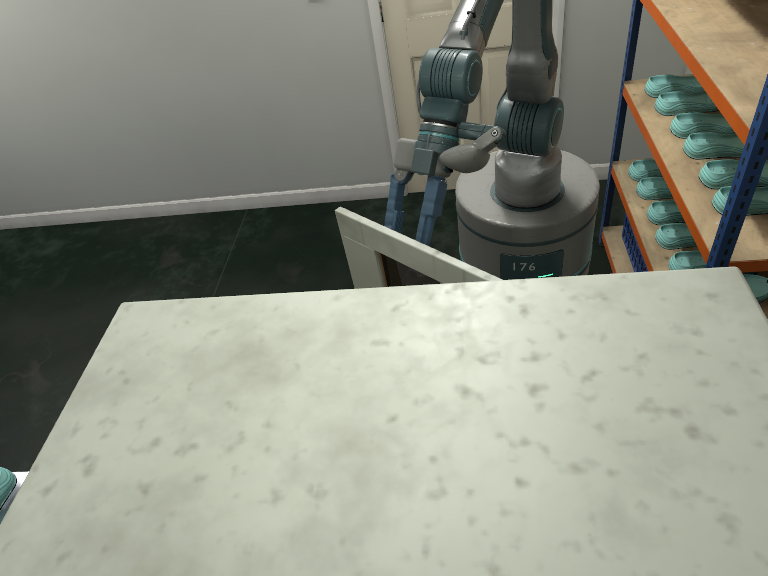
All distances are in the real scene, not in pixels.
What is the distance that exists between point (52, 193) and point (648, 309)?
391.6 cm

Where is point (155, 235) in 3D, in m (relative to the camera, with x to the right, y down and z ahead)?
(-1.404, -0.323, 3.524)

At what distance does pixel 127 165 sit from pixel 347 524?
3.473 m

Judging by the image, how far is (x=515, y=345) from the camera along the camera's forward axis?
0.537 meters

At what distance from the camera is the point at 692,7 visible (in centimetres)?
182.2

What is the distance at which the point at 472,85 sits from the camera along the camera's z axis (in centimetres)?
82.9

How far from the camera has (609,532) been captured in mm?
406

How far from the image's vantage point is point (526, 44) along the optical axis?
110.0 centimetres

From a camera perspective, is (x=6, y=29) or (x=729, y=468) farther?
(x=6, y=29)

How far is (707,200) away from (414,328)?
1.513 meters

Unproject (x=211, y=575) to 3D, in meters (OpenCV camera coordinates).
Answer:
(-0.128, 0.213, 0.426)

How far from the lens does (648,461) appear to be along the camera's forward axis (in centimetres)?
43.8

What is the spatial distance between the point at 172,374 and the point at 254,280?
2.554 m

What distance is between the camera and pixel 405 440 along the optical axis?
482 mm

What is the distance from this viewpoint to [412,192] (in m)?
3.429

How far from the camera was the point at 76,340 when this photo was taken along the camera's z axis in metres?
2.949

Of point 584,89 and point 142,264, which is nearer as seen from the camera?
point 584,89

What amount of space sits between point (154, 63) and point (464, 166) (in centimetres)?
268.9

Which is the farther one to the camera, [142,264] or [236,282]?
[142,264]

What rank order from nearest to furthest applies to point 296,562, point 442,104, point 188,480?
point 296,562 → point 188,480 → point 442,104

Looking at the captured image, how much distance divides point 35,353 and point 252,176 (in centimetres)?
149.5

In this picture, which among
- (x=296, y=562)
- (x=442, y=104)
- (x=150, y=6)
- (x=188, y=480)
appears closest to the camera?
(x=296, y=562)

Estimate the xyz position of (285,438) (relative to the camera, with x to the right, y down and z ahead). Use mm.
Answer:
(-86, 132, 501)
